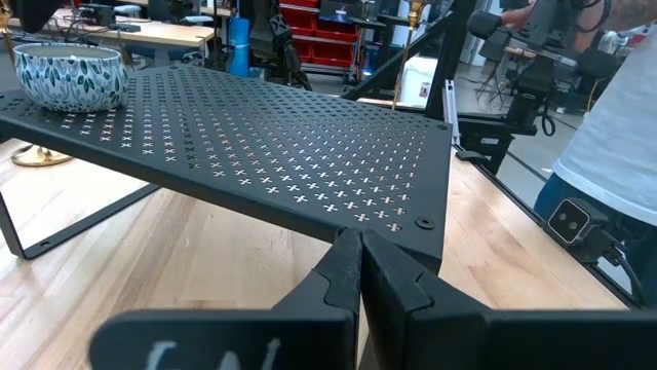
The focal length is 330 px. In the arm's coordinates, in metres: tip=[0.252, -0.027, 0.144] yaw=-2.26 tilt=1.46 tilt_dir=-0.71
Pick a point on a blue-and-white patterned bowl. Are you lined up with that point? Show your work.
Blue-and-white patterned bowl: pixel (71, 74)
Spot straight below the gripper: below the image
Error right in the image ≈ -0.179 m
Error up in the image ≈ 0.127 m
Image right, in the arm's axes = (cos(yaw), sin(yaw)) = (cos(-2.26), sin(-2.26)) = (-0.636, -0.772)
Image up, in the arm's axes = (-sin(yaw), cos(yaw)) = (0.772, -0.636)
Move = error right × image right + error up × image up = -0.179 × (-0.636, -0.772) + 0.127 × (0.772, -0.636) = (0.212, 0.057) m
Goal = tip + move = (0.252, -0.027) + (0.212, 0.057) = (0.464, 0.030) m
Distance to move = √(0.212² + 0.057²) = 0.220 m
Lined up (within 0.02 m)? 0.220 ≥ 0.02, so no
